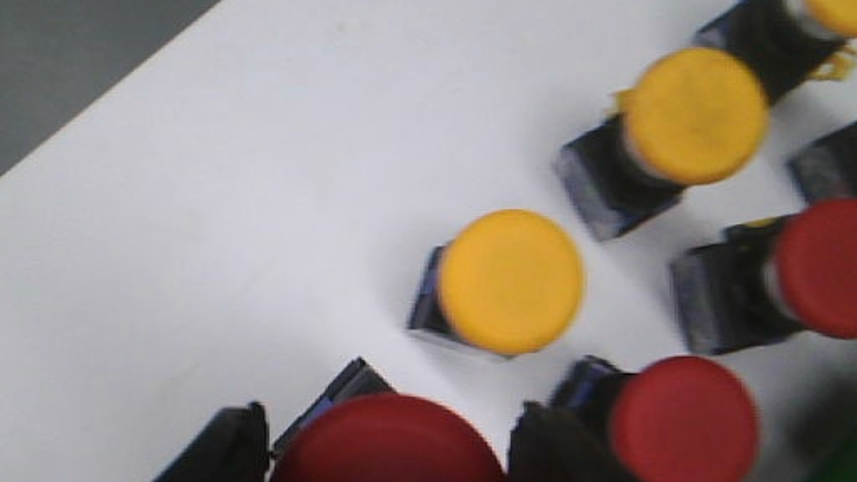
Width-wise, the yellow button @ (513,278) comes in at 3.9 centimetres.
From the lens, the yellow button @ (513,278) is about 21.2 centimetres away.
